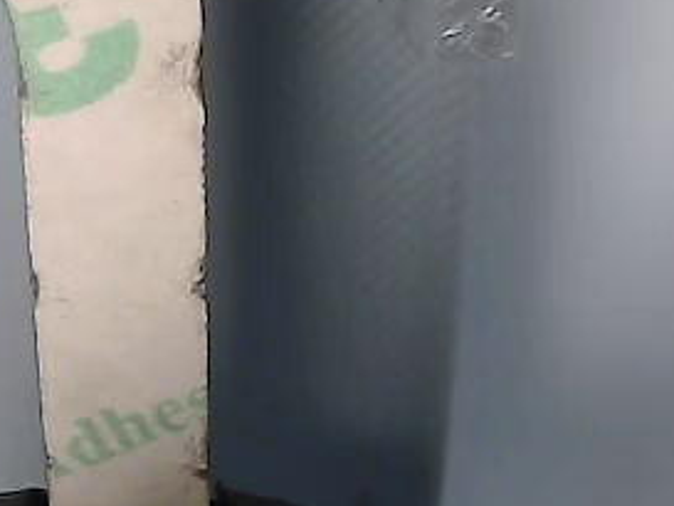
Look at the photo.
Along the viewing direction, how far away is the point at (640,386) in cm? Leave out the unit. 20.4
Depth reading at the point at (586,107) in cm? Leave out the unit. 18.6
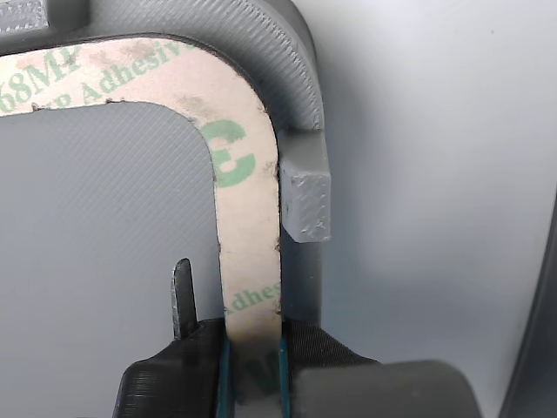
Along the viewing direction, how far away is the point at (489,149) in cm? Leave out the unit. 16.6
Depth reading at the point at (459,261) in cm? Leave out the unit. 18.3
